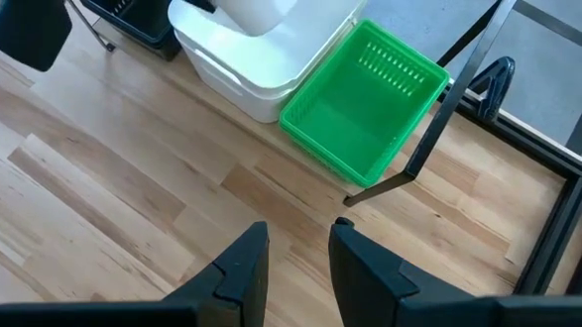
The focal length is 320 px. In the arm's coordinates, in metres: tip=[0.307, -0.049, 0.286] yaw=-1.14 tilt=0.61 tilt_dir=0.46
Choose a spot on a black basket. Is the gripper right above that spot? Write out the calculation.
Black basket: pixel (138, 16)
Going straight down, the gripper lands at: (284, 253)
Offset right in the image ≈ -0.184 m
Offset up in the image ≈ 0.289 m
Image right, in the arm's axes = (cos(yaw), sin(yaw)) = (cos(-1.14), sin(-1.14)) = (0.418, -0.909)
Image up, in the arm's axes = (-sin(yaw), cos(yaw)) = (0.909, 0.418)
Move = offset right * image right + offset up * image up = -0.184 * (0.418, -0.909) + 0.289 * (0.909, 0.418) = (0.186, 0.288) m
Goal = tip + move = (0.307, -0.049) + (0.186, 0.288) = (0.493, 0.239) m
Length of the move = sqrt(0.186^2 + 0.288^2) = 0.343 m
Lined up (within 0.02 m)? 0.343 >= 0.02, so no
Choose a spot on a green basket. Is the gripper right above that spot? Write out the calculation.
Green basket: pixel (351, 115)
Going straight down, the gripper lands at: (284, 253)
Offset right in the image ≈ 0.080 m
Offset up in the image ≈ 0.159 m
Image right, in the arm's axes = (cos(yaw), sin(yaw)) = (cos(-1.14), sin(-1.14)) = (0.418, -0.909)
Image up, in the arm's axes = (-sin(yaw), cos(yaw)) = (0.909, 0.418)
Move = offset right * image right + offset up * image up = 0.080 * (0.418, -0.909) + 0.159 * (0.909, 0.418) = (0.178, -0.006) m
Goal = tip + move = (0.307, -0.049) + (0.178, -0.006) = (0.485, -0.055) m
Length of the move = sqrt(0.178^2 + (-0.006)^2) = 0.178 m
Lined up (within 0.02 m)? 0.178 >= 0.02, so no
